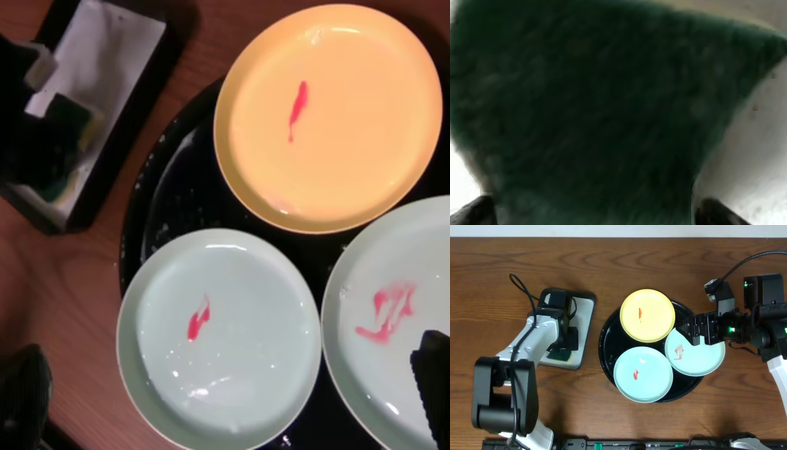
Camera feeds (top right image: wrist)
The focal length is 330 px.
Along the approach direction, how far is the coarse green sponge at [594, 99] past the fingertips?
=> Roughly 0.6 centimeters ahead of the tips.
